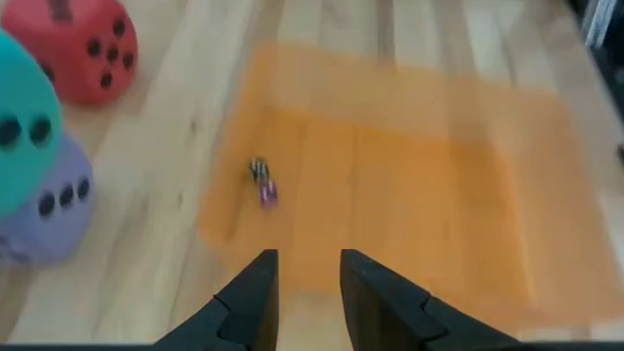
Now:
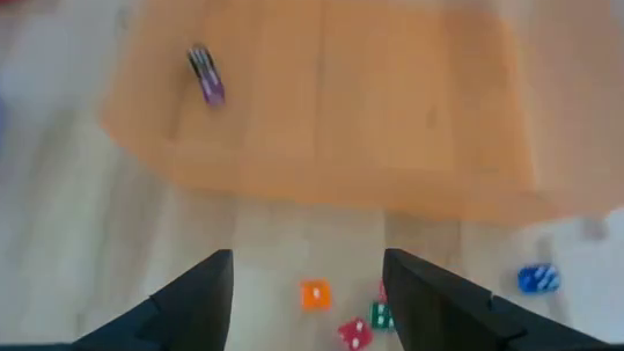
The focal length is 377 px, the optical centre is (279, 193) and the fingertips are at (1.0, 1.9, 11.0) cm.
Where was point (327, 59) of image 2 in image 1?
[359, 176]
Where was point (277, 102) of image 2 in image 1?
[319, 210]
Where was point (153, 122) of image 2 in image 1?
[216, 219]
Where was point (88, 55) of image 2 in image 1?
[165, 155]
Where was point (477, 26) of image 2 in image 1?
[479, 155]
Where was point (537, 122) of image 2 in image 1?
[531, 242]
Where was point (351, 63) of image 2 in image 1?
[378, 180]
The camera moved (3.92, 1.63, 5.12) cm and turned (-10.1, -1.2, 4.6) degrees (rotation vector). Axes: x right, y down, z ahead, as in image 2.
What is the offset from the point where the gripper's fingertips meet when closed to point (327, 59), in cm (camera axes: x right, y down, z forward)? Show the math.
Match in image 1: (359, 176)
Lens distortion: small
Without the rotation = (359, 176) rotated by (10.1, 1.2, -4.6) degrees = (365, 101)
Disparity in y = 101 - 59 = 42 px
Pixels from centre = 101 - 193 = -92 px
Depth = (focal length * move down - pixels from centre * move ahead) / disparity = (377 * 1.63 - (-92) * 5.12) / 42 = (614.51 - (-471.04)) / 42 = 1085.55 / 42 = 25.8 cm
Right of the camera = (x - centre x) * depth / focal length = (327 - 279) * 25.8 / 377 = 3.3 cm
Down from the camera = (y - centre y) * depth / focal length = (59 - 193) * 25.8 / 377 = -9.2 cm
Offset = (right, down, depth) - fingertips = (3.3, -9.2, 25.8) - (1.0, 1.9, 11.0) = (2.3, -11.1, 14.8) cm
Between the fingers? no
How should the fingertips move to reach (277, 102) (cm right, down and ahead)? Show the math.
Match in image 1: (319, 210)
Lens distortion: small
Without the rotation = (319, 210) rotated by (10.1, 1.2, -4.6) degrees = (326, 140)
Disparity in x = 326 - 277 = 49 px
Pixels from centre = 326 - 279 = 47 px
Depth = (focal length * move right - pixels from centre * move ahead) / disparity = (377 * 3.92 - 47 * 5.12) / 49 = (1477.84 - 240.64) / 49 = 1237.2 / 49 = 25.2 cm
Right of the camera = (x - centre x) * depth / focal length = (277 - 279) * 25.2 / 377 = -0.1 cm
Down from the camera = (y - centre y) * depth / focal length = (102 - 193) * 25.2 / 377 = -6.1 cm
Offset = (right, down, depth) - fingertips = (-0.1, -6.1, 25.2) - (1.0, 1.9, 11.0) = (-1.1, -8.0, 14.2) cm
Between the fingers? no
